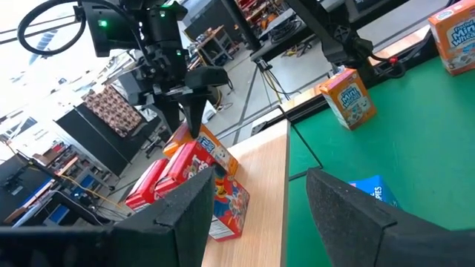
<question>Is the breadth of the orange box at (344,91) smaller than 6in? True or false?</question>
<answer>true</answer>
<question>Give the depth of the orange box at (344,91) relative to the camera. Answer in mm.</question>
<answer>The orange box at (344,91) lies at roughly 506mm from the camera.</answer>
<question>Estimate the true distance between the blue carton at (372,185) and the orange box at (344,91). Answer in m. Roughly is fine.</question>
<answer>From the blue carton at (372,185) to the orange box at (344,91) it is 0.29m.</answer>
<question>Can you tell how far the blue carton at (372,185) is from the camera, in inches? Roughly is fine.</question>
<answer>The blue carton at (372,185) has a depth from the camera of 11in.</answer>
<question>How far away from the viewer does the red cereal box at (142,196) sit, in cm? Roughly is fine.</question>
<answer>The range from the camera to the red cereal box at (142,196) is 30cm.</answer>
